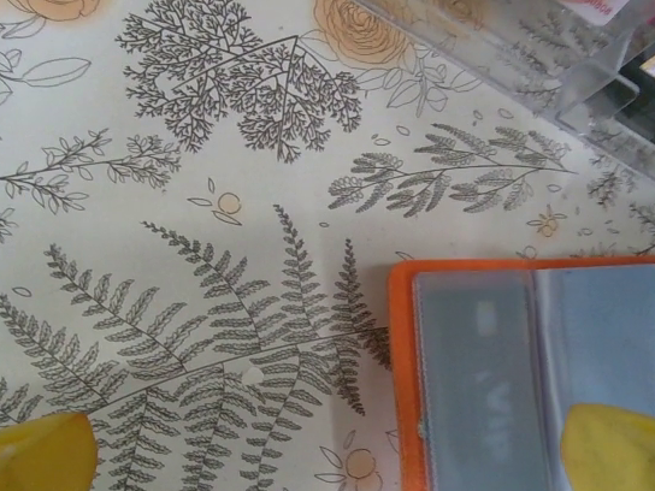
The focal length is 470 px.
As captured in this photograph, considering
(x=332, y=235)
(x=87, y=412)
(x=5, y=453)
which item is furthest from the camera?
(x=332, y=235)

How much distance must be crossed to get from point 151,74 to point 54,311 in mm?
83

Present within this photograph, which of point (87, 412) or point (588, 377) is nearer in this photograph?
point (87, 412)

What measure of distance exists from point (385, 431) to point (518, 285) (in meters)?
0.070

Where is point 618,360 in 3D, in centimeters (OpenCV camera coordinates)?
(11.4, 4.5, 18.3)

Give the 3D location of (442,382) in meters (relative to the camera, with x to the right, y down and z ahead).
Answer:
(0.037, 0.044, 0.151)

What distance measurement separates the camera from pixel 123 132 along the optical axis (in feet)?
0.500

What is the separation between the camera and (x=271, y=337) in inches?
6.18

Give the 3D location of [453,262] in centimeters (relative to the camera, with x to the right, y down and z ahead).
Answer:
(4.4, 0.6, 16.6)

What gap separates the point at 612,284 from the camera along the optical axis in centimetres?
18.6

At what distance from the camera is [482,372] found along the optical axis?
157 mm

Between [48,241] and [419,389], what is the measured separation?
0.124 metres

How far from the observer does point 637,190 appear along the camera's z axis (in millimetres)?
211

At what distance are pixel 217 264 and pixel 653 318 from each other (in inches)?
6.86

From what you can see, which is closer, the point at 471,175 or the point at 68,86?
the point at 68,86

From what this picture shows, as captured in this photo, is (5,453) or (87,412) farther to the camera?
(87,412)

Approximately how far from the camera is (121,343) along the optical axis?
144 mm

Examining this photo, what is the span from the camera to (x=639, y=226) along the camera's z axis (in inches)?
8.20

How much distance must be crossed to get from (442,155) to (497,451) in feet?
0.357

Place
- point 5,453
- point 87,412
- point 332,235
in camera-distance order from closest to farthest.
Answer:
point 5,453 < point 87,412 < point 332,235

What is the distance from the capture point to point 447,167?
18.5 centimetres

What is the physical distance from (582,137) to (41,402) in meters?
0.228

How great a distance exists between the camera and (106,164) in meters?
0.150
